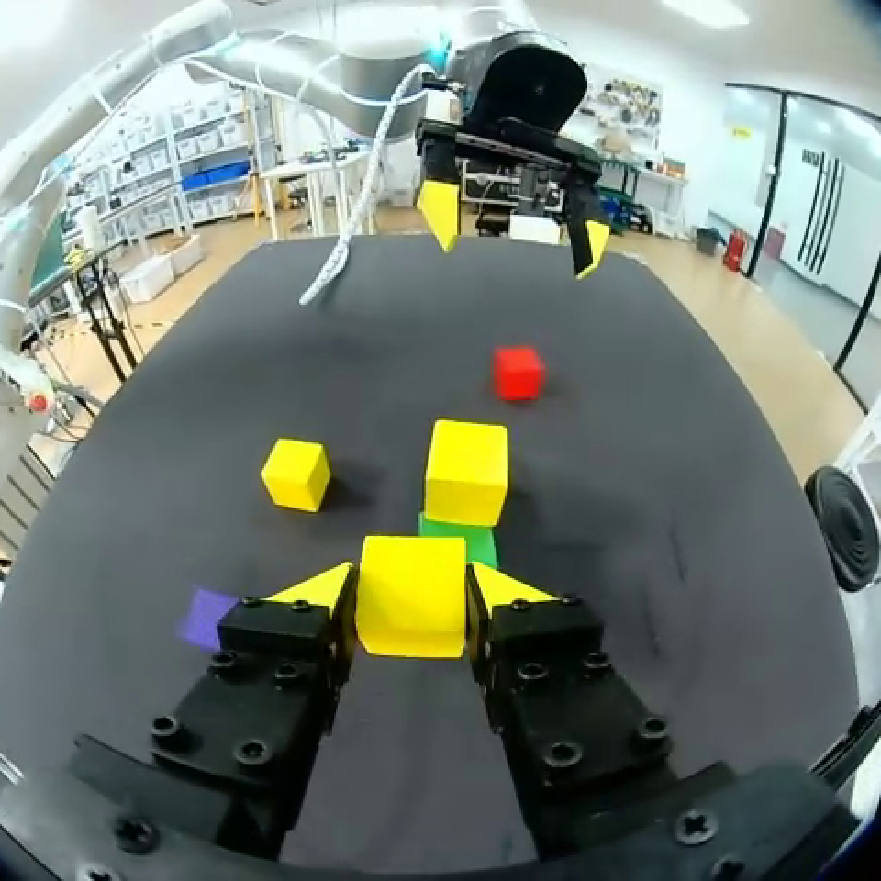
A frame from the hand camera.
the yellow cube located at (x=468, y=450) - width (inches):
1
depth reading for the yellow cube located at (x=468, y=450) (inches):
6
distance the red cube located at (x=516, y=366) to the green cube located at (x=479, y=540) (inches):
7
farther object (the green cube located at (x=479, y=540) | the red cube located at (x=516, y=366)):
red cube
